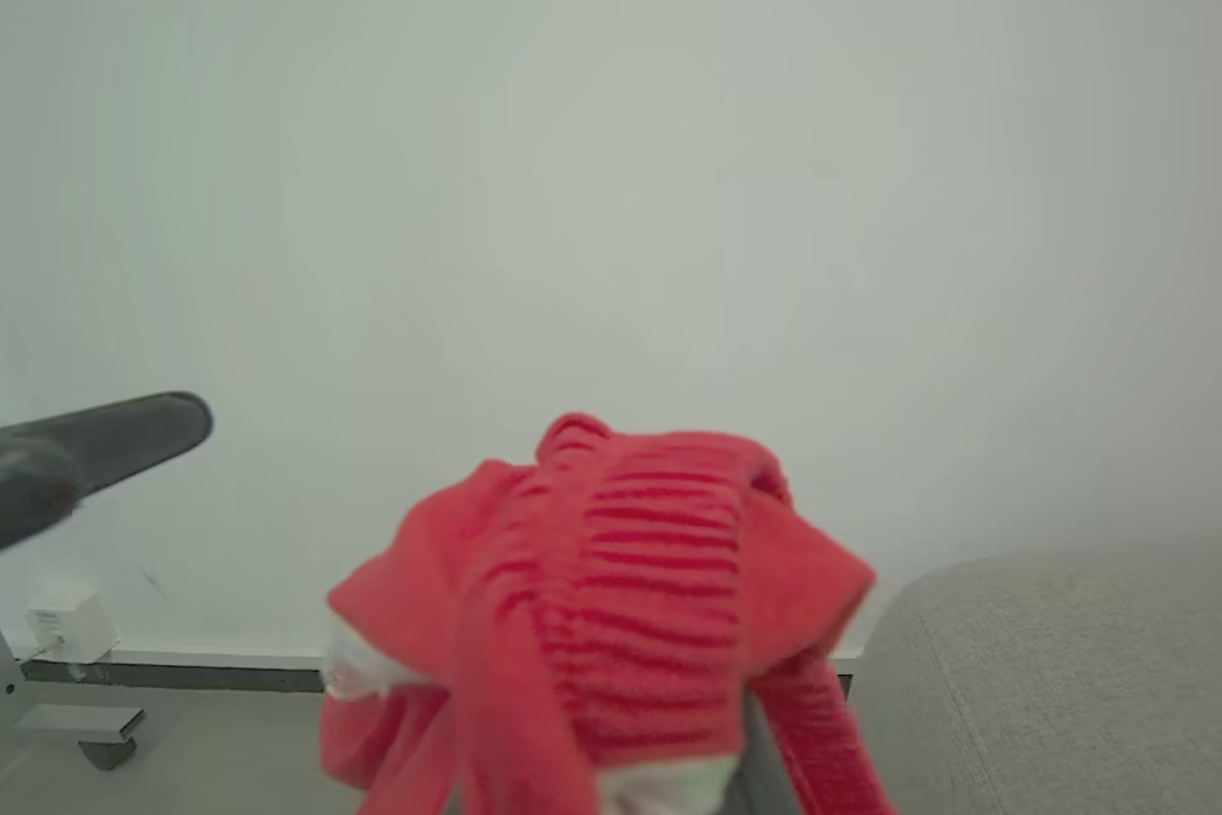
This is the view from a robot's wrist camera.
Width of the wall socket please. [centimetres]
10.2 centimeters
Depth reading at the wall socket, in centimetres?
88.1 centimeters
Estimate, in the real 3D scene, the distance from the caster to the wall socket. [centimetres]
15.4 centimeters
